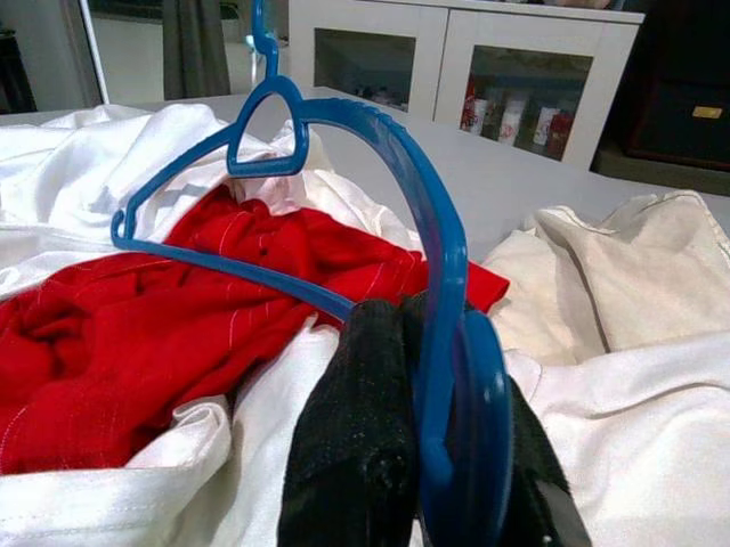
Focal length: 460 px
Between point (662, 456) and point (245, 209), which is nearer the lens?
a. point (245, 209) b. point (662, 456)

b. point (662, 456)

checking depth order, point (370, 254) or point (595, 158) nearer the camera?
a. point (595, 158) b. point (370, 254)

b. point (370, 254)

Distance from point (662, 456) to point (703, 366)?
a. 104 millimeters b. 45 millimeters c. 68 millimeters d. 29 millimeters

c. 68 millimeters

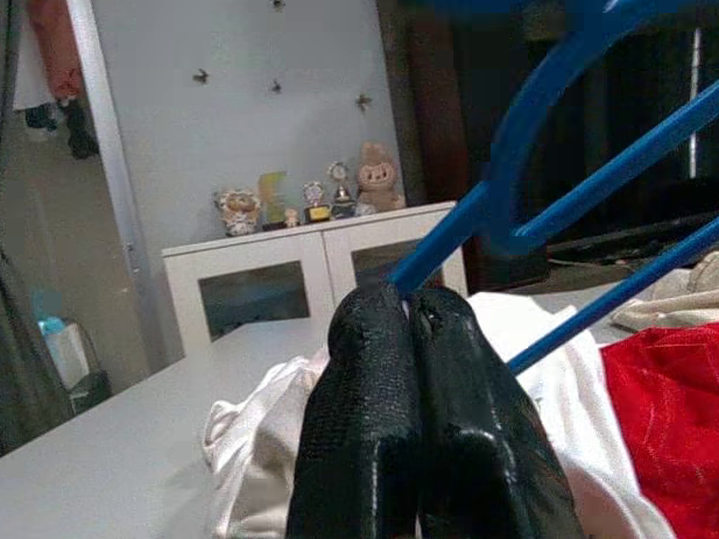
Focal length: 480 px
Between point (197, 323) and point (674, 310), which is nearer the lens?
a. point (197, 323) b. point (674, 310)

b. point (674, 310)

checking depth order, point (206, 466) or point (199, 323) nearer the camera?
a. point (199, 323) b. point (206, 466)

b. point (206, 466)

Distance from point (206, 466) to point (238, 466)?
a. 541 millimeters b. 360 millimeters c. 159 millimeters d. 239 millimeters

c. 159 millimeters

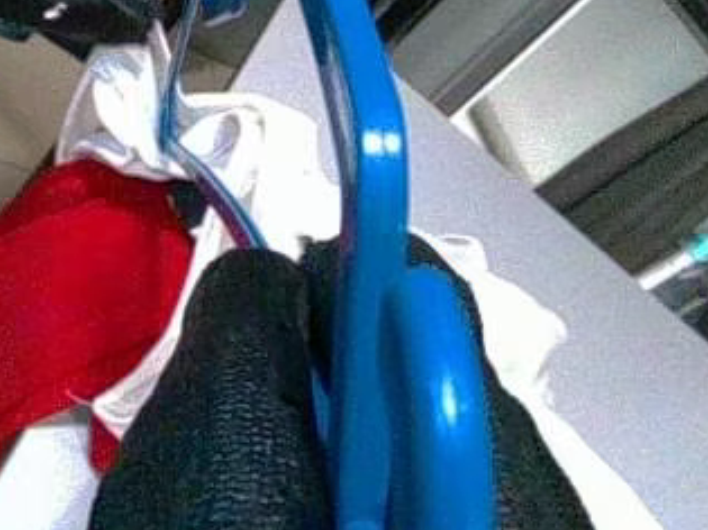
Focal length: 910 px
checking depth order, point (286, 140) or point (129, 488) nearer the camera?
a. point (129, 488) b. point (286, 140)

a. point (129, 488)

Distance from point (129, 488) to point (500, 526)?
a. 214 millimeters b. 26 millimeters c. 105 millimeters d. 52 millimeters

b. 26 millimeters

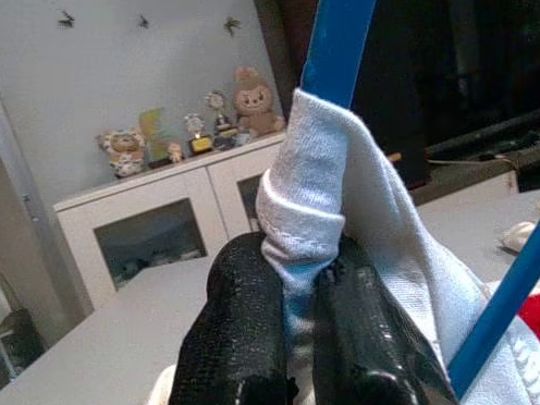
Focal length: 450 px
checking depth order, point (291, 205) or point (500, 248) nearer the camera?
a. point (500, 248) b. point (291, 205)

b. point (291, 205)

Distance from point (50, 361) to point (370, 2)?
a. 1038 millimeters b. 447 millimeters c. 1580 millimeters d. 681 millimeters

d. 681 millimeters

